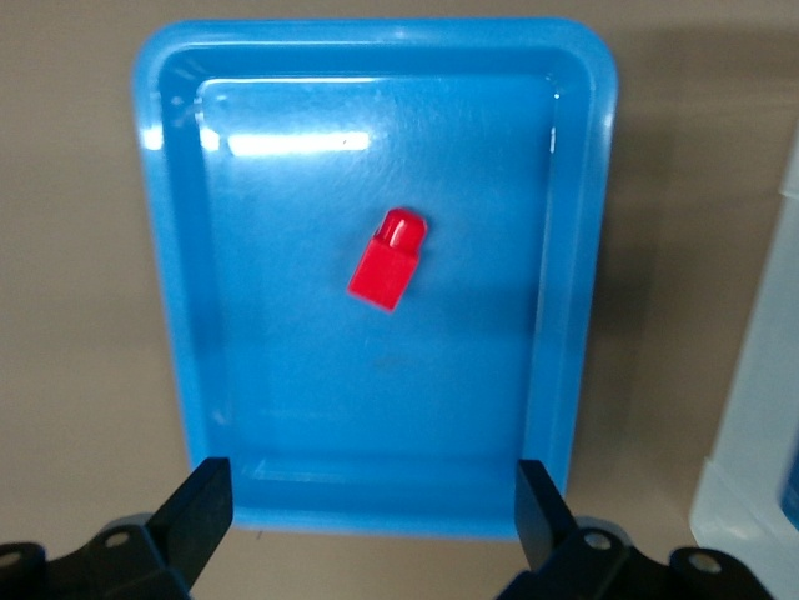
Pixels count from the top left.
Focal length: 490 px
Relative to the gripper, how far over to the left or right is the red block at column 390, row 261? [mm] 2 mm to the right
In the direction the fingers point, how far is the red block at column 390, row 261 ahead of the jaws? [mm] 131 mm
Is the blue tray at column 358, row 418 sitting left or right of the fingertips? left
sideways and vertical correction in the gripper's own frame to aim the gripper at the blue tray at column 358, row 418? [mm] 23 mm to the left, 37 mm down
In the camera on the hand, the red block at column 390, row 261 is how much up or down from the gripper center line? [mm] 77 mm up
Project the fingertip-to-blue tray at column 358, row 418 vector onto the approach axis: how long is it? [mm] 189 mm
